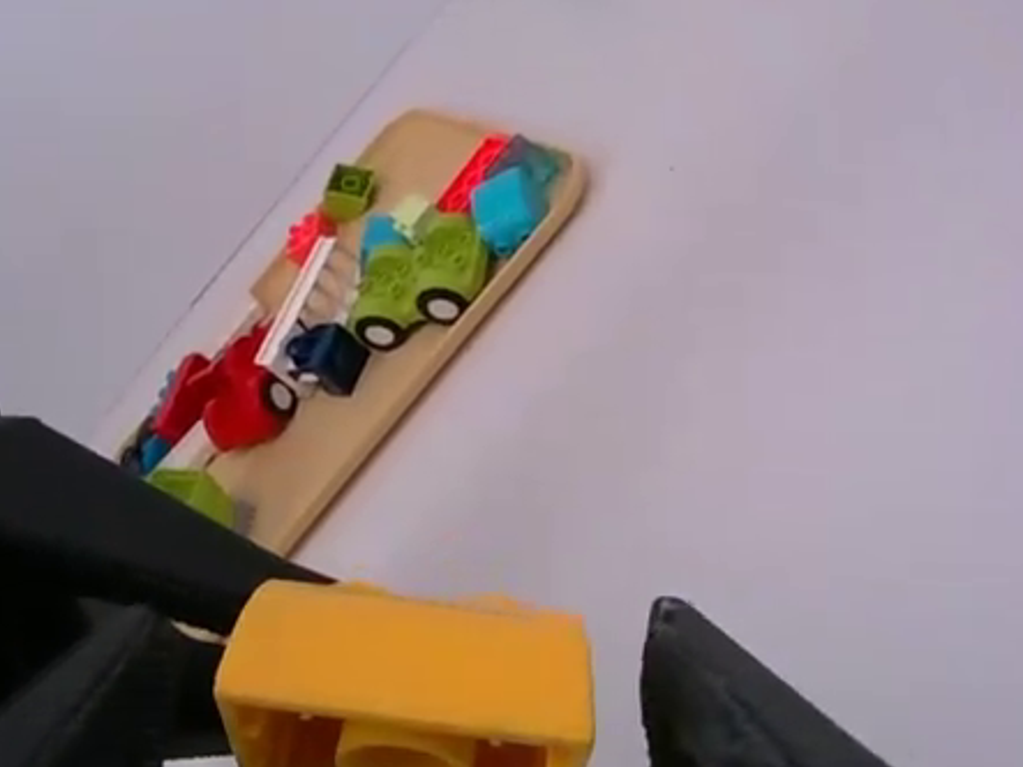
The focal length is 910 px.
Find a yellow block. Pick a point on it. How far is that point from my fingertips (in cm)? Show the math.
Where the fingertips would meet: at (402, 652), depth ≈ 9.5 cm
Yellow block: at (426, 724), depth ≈ 7.5 cm
Ahead = object depth − fingertip depth = 7.5 − 9.5 = -2.0 cm
Right of the fingertips ≈ 0.2 cm
Down from the fingertips ≈ -0.1 cm
Straight-line distance = √(ahead² + right² + down²) = √((-2.0)² + 0.2² + (-0.1)²) = 2.0 cm
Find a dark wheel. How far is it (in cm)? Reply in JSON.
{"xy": [442, 303], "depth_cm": 49.1}
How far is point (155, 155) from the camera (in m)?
0.752
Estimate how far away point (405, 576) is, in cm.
41.7
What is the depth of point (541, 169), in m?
0.508
